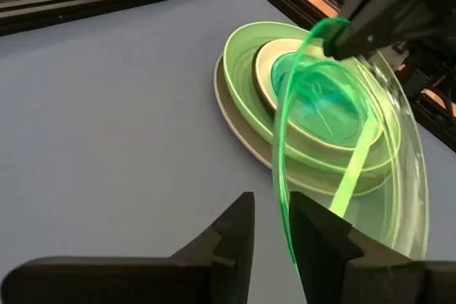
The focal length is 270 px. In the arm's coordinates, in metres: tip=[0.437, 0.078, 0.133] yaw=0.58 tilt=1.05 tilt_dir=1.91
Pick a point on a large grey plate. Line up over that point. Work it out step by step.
Large grey plate: pixel (229, 114)
Spot straight below the gripper: (189, 281)
Offset right in the image ≈ 0.018 m
Offset up in the image ≈ 0.165 m
Image right, in the arm's axes = (cos(yaw), sin(yaw)) = (cos(0.58), sin(0.58)) = (0.836, 0.548)
Image up, in the arm's axes = (-sin(yaw), cos(yaw)) = (-0.548, 0.836)
Move = offset right × image right + offset up × image up = 0.018 × (0.836, 0.548) + 0.165 × (-0.548, 0.836) = (-0.075, 0.148) m
Goal = tip + move = (0.437, 0.078) + (-0.075, 0.148) = (0.362, 0.226) m
Distance to move = √((-0.075)² + 0.148²) = 0.166 m
Already lined up (within 0.02 m)? 0.166 ≥ 0.02, so no
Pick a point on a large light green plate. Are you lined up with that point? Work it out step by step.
Large light green plate: pixel (241, 58)
Spot straight below the gripper: (189, 281)
Offset right in the image ≈ 0.025 m
Offset up in the image ≈ 0.252 m
Image right, in the arm's axes = (cos(yaw), sin(yaw)) = (cos(0.58), sin(0.58)) = (0.836, 0.548)
Image up, in the arm's axes = (-sin(yaw), cos(yaw)) = (-0.548, 0.836)
Move = offset right × image right + offset up × image up = 0.025 × (0.836, 0.548) + 0.252 × (-0.548, 0.836) = (-0.117, 0.224) m
Goal = tip + move = (0.437, 0.078) + (-0.117, 0.224) = (0.320, 0.302) m
Distance to move = √((-0.117)² + 0.224²) = 0.253 m
Lined up (within 0.02 m)? 0.253 ≥ 0.02, so no
